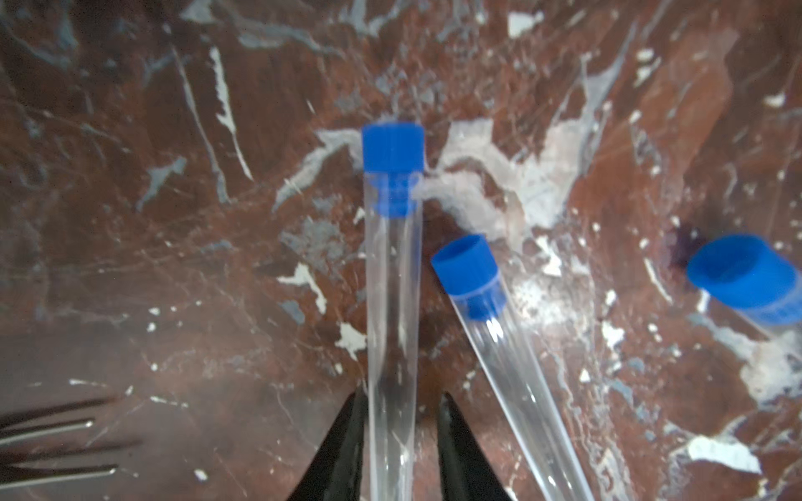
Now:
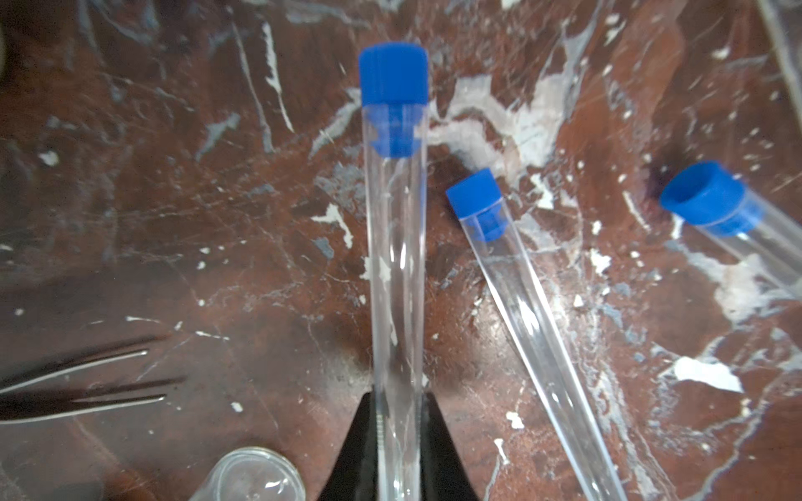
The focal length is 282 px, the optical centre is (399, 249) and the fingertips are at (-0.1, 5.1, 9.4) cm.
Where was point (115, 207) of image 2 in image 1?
[45, 261]
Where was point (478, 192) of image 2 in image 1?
[471, 270]
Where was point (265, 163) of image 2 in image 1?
[220, 215]
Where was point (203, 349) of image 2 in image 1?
[159, 415]
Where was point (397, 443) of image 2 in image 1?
out of view
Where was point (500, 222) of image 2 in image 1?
[496, 304]
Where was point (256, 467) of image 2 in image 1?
out of view
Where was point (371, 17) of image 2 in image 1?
[345, 43]
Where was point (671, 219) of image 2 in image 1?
[697, 291]
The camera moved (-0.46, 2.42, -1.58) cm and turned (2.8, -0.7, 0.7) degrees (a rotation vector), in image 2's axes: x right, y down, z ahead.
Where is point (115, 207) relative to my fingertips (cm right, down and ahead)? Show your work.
Same point in image 1: (45, 261)
Lens distortion: small
Without the rotation = (45, 261) rotated by (-2.8, 0.7, -0.7) degrees = (53, 279)
Shift in y = 279 - 207 = 72 px
Pixels from centre = 279 - 249 = 30 px
Depth = (focal length × move down - pixels from centre × move ahead) / shift = (282 × 2.42 - 30 × (-1.58)) / 72 = (682.44 - (-47.4)) / 72 = 729.84 / 72 = 10.1 cm
Right of the camera = (x - centre x) × depth / focal length = (115 - 399) × 10.1 / 282 = -10.2 cm
Down from the camera = (y - centre y) × depth / focal length = (207 - 249) × 10.1 / 282 = -1.5 cm
From the fingertips = (right, down, depth) - fingertips = (-10.2, -1.5, 10.1) - (-0.1, 5.1, 9.4) = (-10.1, -6.6, 0.7) cm
Between the fingers? no
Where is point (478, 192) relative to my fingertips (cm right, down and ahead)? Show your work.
Same point in image 1: (471, 270)
Lens distortion: small
Without the rotation = (471, 270) rotated by (-2.8, 0.7, -0.7) degrees = (475, 283)
Shift in y = 283 - 192 = 91 px
Pixels from centre = 283 - 249 = 34 px
Depth = (focal length × move down - pixels from centre × move ahead) / shift = (282 × 2.42 - 34 × (-1.58)) / 91 = (682.44 - (-53.72)) / 91 = 736.16 / 91 = 8.1 cm
Right of the camera = (x - centre x) × depth / focal length = (478 - 399) × 8.1 / 282 = 2.3 cm
Down from the camera = (y - centre y) × depth / focal length = (192 - 249) × 8.1 / 282 = -1.6 cm
From the fingertips = (right, down, depth) - fingertips = (2.3, -1.6, 8.1) - (-0.1, 5.1, 9.4) = (2.4, -6.7, -1.3) cm
Between the fingers? no
